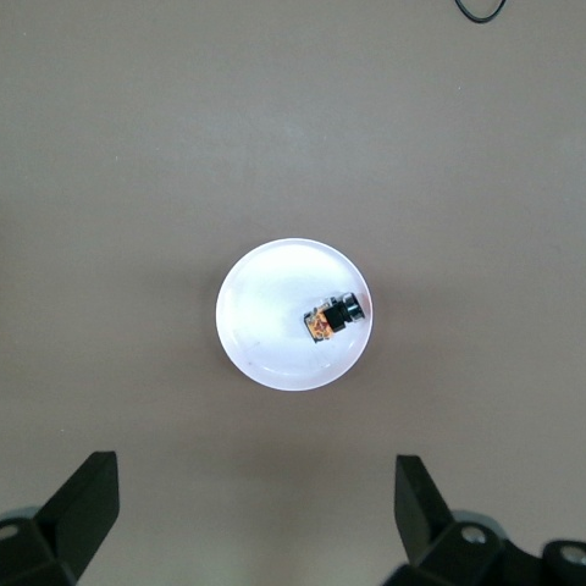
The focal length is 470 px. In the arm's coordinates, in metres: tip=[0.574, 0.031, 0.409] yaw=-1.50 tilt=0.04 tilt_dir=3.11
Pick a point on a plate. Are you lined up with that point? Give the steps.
Plate: at (287, 275)
Where the gripper would land: (281, 290)
Offset right in the picture: about 0.007 m
Offset up in the picture: about 0.019 m
Picture right, in the arm's axes = (cos(yaw), sin(yaw)) = (cos(-1.50), sin(-1.50)) = (0.071, -0.997)
Picture up, in the arm's axes = (-sin(yaw), cos(yaw)) = (0.997, 0.071)
Move = offset right * picture right + offset up * picture up = 0.007 * (0.071, -0.997) + 0.019 * (0.997, 0.071) = (0.019, -0.006) m
Target = tip + move = (0.574, 0.031) + (0.019, -0.006) = (0.593, 0.025) m
Distance to move = sqrt(0.019^2 + (-0.006)^2) = 0.01992 m
Lined up (within 0.02 m)? 0.01992 < 0.02, so yes
